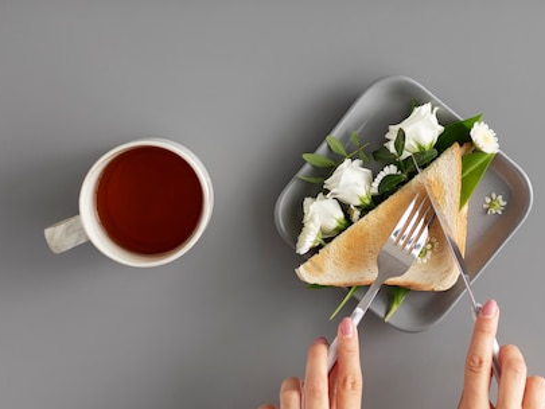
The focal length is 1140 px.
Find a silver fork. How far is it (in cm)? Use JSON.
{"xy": [394, 257], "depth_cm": 83.9}
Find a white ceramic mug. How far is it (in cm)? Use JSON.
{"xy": [96, 222], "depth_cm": 83.7}
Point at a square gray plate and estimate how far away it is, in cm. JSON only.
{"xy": [479, 222], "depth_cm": 88.6}
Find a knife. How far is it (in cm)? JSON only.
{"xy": [458, 263], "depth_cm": 84.1}
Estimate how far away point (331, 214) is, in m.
0.846
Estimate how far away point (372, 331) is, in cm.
89.9
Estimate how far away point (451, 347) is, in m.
0.901
